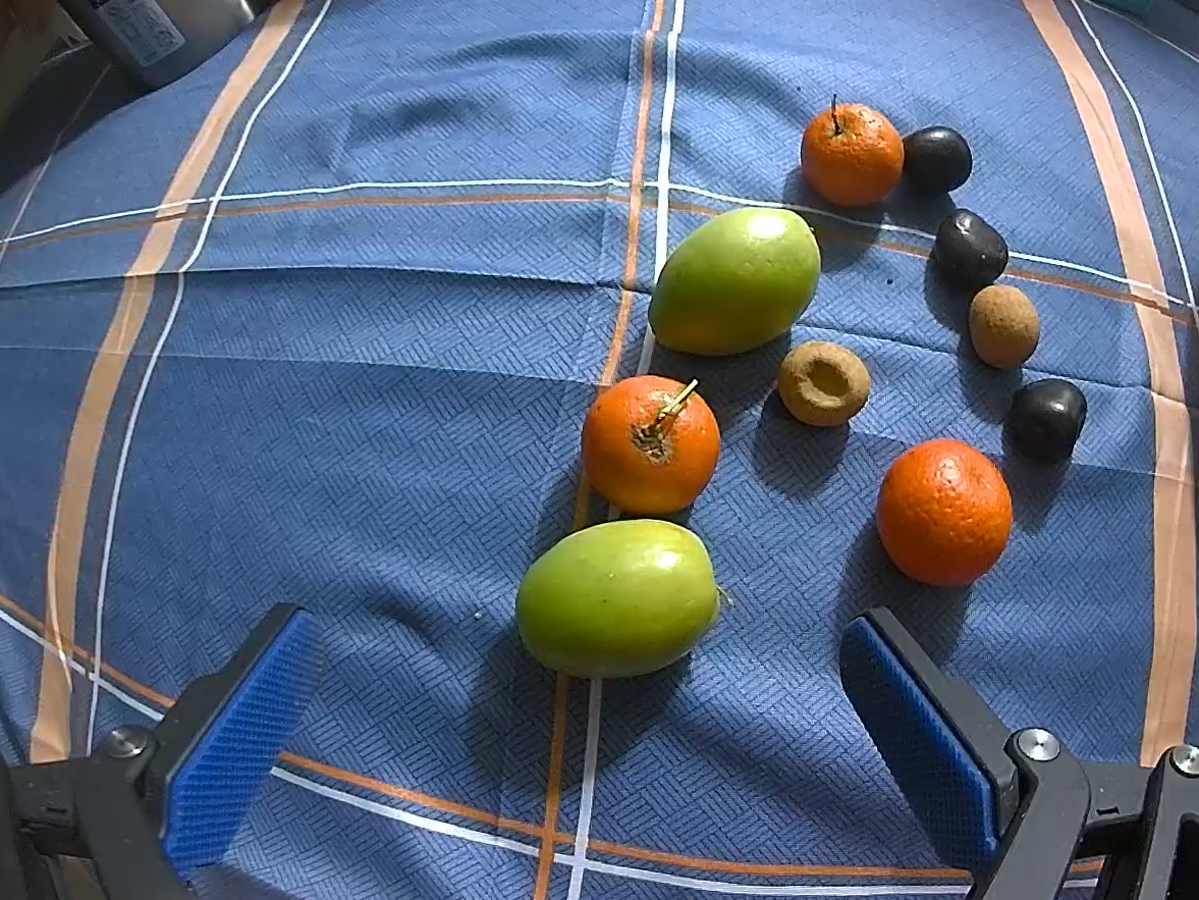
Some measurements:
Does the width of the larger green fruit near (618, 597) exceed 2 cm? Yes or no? Yes
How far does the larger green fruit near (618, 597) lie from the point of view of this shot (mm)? 141 mm
